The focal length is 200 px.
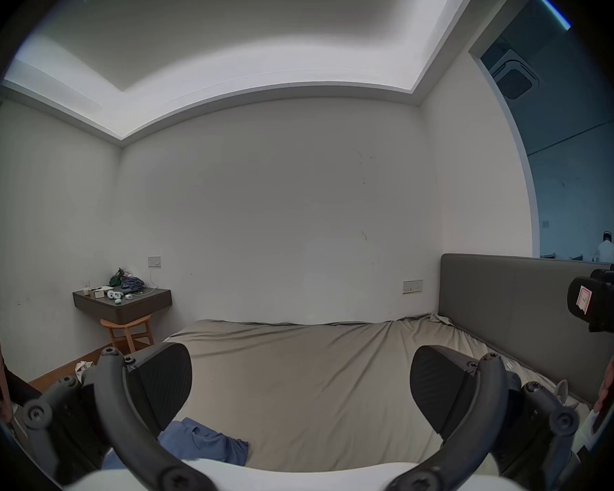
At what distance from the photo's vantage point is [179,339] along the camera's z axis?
99.5 centimetres

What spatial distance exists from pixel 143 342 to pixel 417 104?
3.257 metres

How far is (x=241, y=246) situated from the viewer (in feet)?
4.599

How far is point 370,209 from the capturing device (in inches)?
53.85

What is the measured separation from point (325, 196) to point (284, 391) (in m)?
1.216

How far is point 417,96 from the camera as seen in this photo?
123.1 cm

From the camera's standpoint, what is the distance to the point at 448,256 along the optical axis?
1.217 m

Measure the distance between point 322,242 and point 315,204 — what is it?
27.6 cm

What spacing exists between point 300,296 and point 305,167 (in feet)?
3.115

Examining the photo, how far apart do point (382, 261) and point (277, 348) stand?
0.935m

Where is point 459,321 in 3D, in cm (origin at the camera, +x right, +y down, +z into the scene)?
(104.9, 50.6, 100.7)

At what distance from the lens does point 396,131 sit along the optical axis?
1.359m

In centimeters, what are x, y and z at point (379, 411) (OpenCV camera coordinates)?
(25.8, 57.8, 48.9)

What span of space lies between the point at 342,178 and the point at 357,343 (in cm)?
111.8

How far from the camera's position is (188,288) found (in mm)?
1418

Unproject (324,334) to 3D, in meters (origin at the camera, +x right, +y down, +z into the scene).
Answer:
(0.118, 0.583, 1.195)

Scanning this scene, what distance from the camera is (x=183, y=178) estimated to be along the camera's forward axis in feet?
4.669

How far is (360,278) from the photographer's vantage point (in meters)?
1.369
